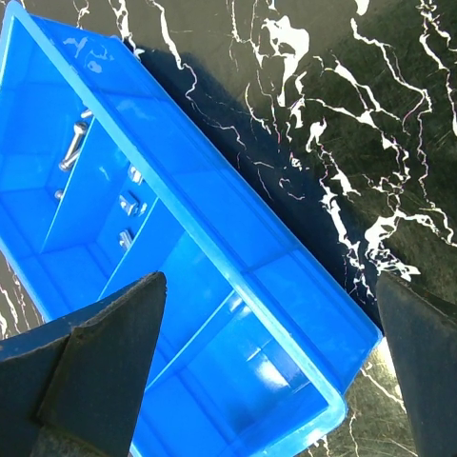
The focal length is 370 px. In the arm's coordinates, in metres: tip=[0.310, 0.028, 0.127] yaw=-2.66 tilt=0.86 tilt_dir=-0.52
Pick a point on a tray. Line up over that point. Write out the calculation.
Tray: at (241, 248)
Spot straight below the gripper: (364, 235)
Offset right in the image ≈ -0.053 m
Offset up in the image ≈ -0.002 m
Image right, in the arm's axes = (cos(yaw), sin(yaw)) = (cos(-2.66), sin(-2.66)) = (-0.886, -0.463)
Image up, in the arm's axes = (-sin(yaw), cos(yaw)) = (0.463, -0.886)
Move = offset right × image right + offset up × image up = -0.053 × (-0.886, -0.463) + (-0.002) × (0.463, -0.886) = (0.046, 0.026) m
New position = tip + move = (0.310, 0.028) + (0.046, 0.026) = (0.356, 0.054) m
Length of the move = √(0.046² + 0.026²) = 0.053 m
Lined up before the move (within 0.02 m)? 0.053 ≥ 0.02, so no
